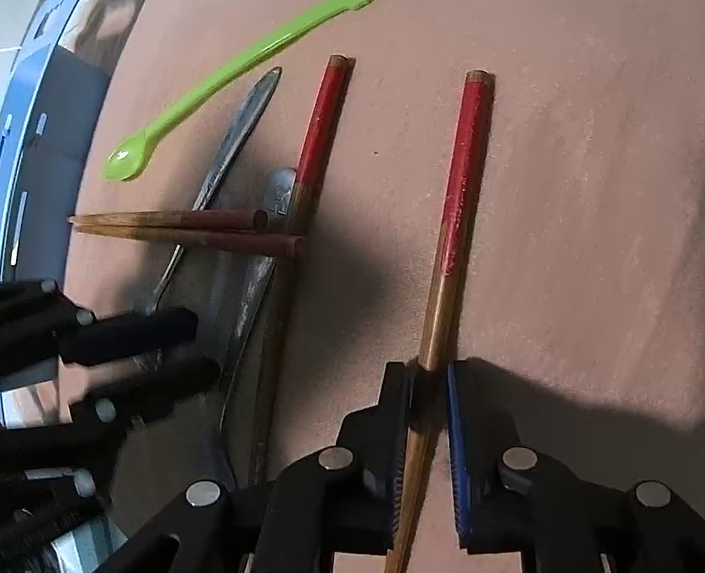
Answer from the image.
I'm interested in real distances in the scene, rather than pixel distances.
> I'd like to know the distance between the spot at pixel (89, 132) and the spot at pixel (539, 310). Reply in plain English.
31.6 centimeters or so.
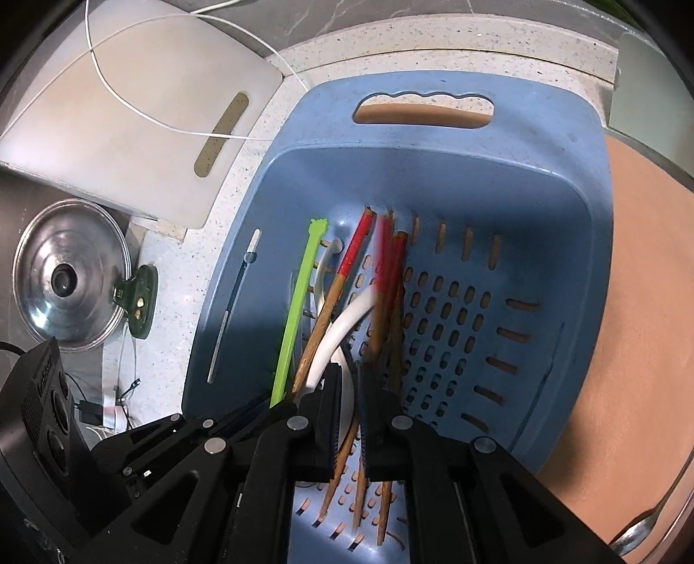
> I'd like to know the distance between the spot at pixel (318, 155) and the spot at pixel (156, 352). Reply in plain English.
38.1 centimeters or so.
